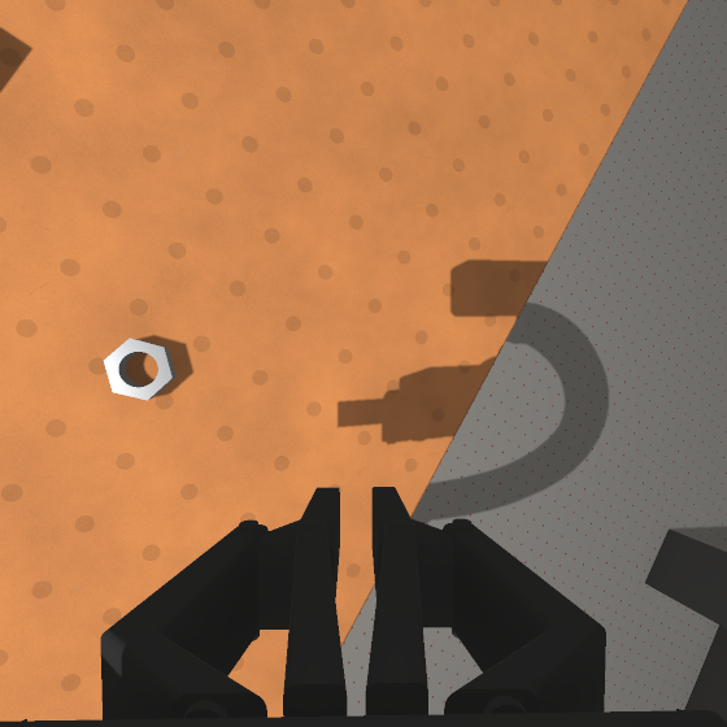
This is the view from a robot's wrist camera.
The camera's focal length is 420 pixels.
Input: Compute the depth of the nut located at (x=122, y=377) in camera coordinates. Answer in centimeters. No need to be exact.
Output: Looking through the camera, the nut located at (x=122, y=377) is about 20cm away.
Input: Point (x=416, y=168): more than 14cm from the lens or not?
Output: yes
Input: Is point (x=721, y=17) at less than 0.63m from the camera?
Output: no
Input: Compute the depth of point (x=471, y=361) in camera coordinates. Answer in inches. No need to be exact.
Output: Point (x=471, y=361) sits 10in from the camera.
